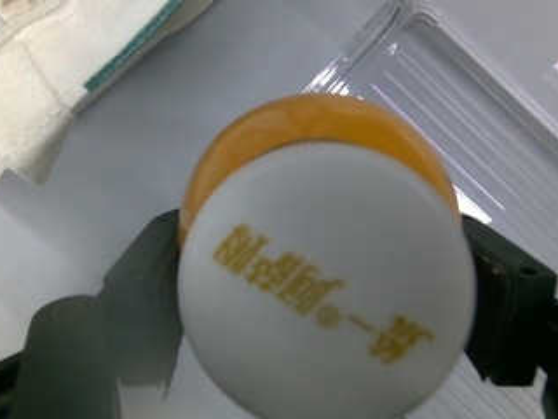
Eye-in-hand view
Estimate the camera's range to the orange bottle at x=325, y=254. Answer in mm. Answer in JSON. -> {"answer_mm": 65}
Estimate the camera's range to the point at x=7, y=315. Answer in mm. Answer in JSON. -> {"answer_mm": 247}
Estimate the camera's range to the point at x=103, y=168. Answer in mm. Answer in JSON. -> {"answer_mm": 233}
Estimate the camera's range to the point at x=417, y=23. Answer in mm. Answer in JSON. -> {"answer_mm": 209}
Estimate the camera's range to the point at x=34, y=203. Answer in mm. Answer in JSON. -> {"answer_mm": 239}
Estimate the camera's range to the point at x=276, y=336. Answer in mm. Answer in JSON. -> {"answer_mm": 66}
